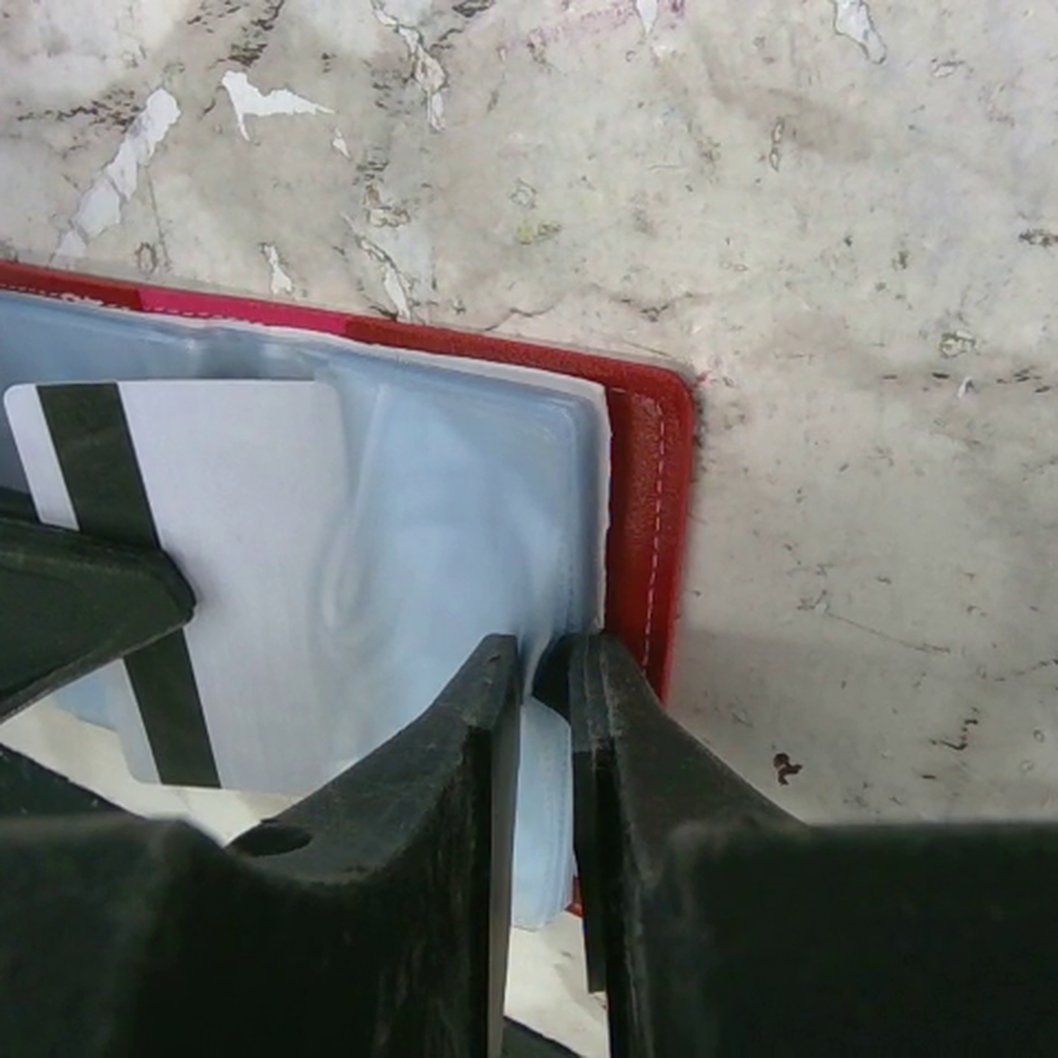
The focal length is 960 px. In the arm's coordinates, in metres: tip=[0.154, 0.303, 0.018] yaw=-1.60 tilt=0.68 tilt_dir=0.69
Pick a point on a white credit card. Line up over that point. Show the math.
White credit card: pixel (188, 468)
Where the gripper would land: (577, 630)
Offset right in the image ≈ -0.065 m
Offset up in the image ≈ 0.024 m
Image right, in the arm's axes = (cos(yaw), sin(yaw)) = (cos(-1.60), sin(-1.60)) = (-0.029, -1.000)
Image up, in the arm's axes = (-sin(yaw), cos(yaw)) = (1.000, -0.029)
Move = offset right × image right + offset up × image up = -0.065 × (-0.029, -1.000) + 0.024 × (1.000, -0.029) = (0.026, 0.064) m
Goal = tip + move = (0.154, 0.303) + (0.026, 0.064) = (0.180, 0.367) m
Distance to move = √(0.026² + 0.064²) = 0.069 m
Already lined up (within 0.02 m)? 0.069 ≥ 0.02, so no
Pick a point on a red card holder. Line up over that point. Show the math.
Red card holder: pixel (649, 391)
Where the gripper would land: (577, 630)
Offset right in the image ≈ 0.014 m
Offset up in the image ≈ 0.042 m
Image right, in the arm's axes = (cos(yaw), sin(yaw)) = (cos(-1.60), sin(-1.60)) = (-0.029, -1.000)
Image up, in the arm's axes = (-sin(yaw), cos(yaw)) = (1.000, -0.029)
Move = offset right × image right + offset up × image up = 0.014 × (-0.029, -1.000) + 0.042 × (1.000, -0.029) = (0.042, -0.015) m
Goal = tip + move = (0.154, 0.303) + (0.042, -0.015) = (0.196, 0.288) m
Distance to move = √(0.042² + (-0.015)²) = 0.045 m
Already lined up (within 0.02 m)? 0.045 ≥ 0.02, so no
